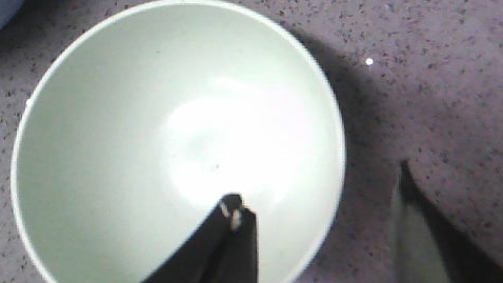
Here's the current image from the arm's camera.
**need to line the fingers up with the green bowl near (178, 152), which way, left or right?
[A] right
[B] left**
B

**The green bowl near (178, 152) — how far ahead of the fingertips along the approach axis?
[A] 13 cm
[B] 7 cm**
A

